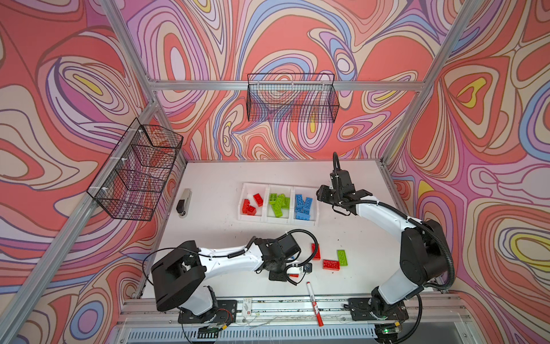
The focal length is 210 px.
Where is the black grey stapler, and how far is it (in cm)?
(182, 207), 98.2 cm
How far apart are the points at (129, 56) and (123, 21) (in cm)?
10.9
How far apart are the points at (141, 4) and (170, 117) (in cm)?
44.3
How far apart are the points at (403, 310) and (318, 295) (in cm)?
29.9
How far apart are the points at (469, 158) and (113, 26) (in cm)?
132.3
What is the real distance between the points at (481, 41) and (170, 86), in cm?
116.0
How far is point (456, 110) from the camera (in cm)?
78.2
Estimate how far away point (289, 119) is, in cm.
109.1
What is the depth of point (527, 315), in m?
0.56
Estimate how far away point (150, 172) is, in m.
0.95
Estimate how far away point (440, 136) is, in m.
0.86
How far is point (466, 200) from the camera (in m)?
0.74
